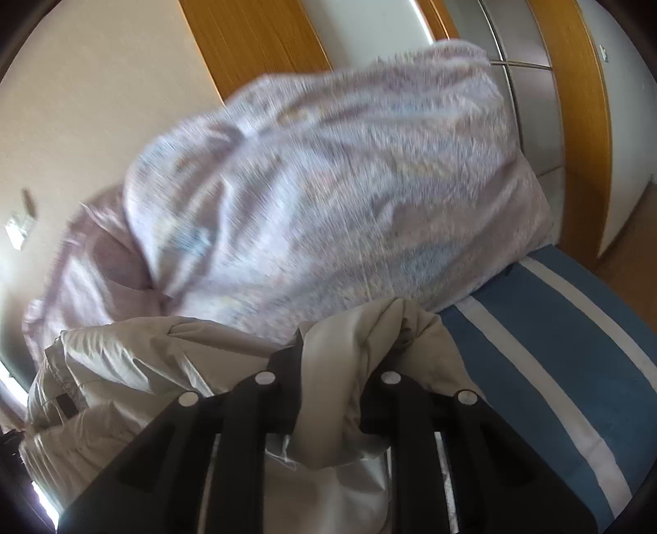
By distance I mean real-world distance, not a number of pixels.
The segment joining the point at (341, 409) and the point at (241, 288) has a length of 20.9 centimetres.
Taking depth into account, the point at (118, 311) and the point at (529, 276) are 56.3 centimetres apart.
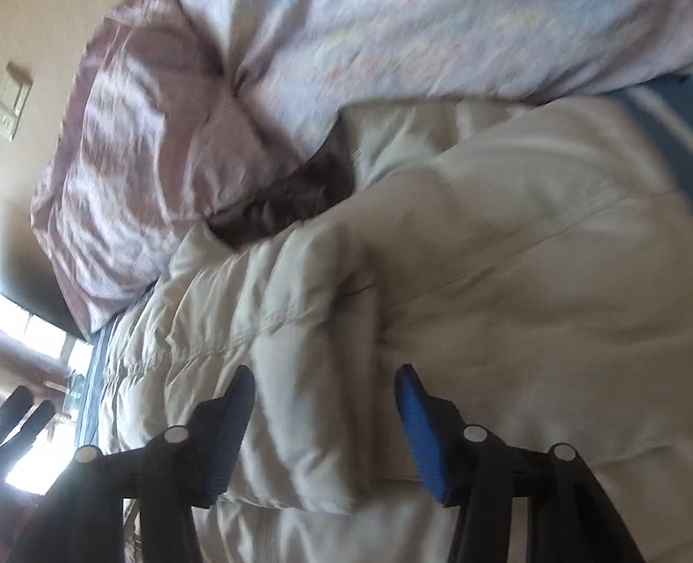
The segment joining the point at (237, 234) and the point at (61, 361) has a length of 259.9 centimetres.
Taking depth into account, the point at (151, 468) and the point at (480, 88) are 28.8 centimetres apart.
